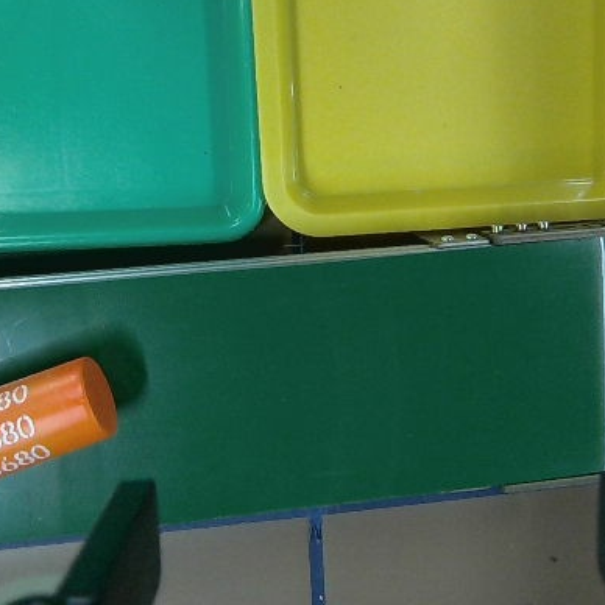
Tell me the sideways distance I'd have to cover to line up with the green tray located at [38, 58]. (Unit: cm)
18.6 left
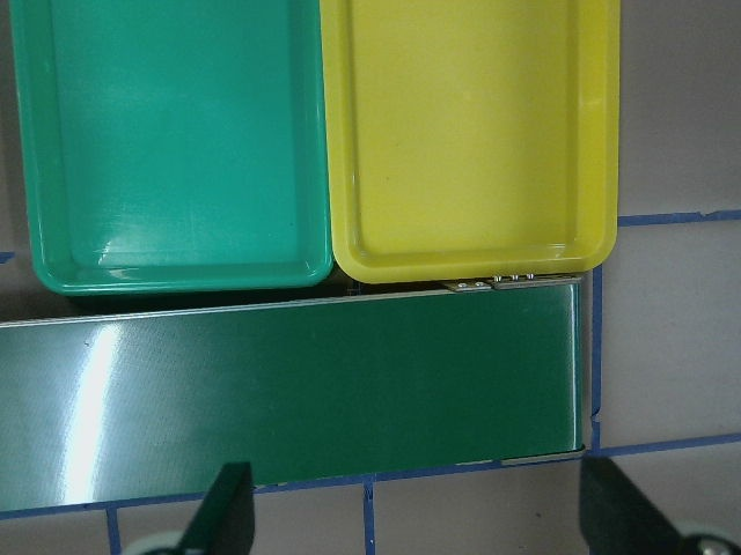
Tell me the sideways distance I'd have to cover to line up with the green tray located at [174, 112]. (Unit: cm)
18.5 left
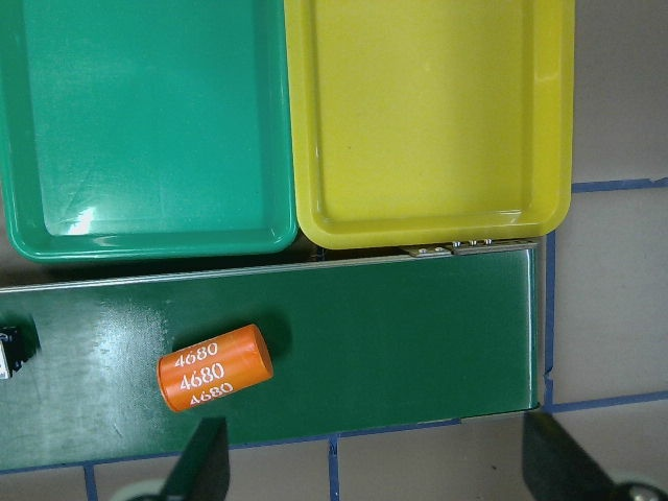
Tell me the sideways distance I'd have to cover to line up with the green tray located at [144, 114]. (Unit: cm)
18.5 left
